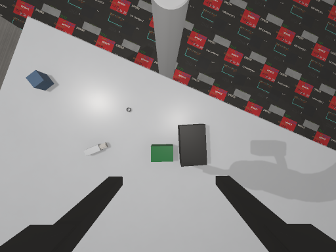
closer: the surface at (313, 48) or the block @ (161, 153) = the block @ (161, 153)
line length the plug @ (95, 149) to the box @ (192, 144) = 220 mm
depth of the box @ (192, 144) = 286 mm
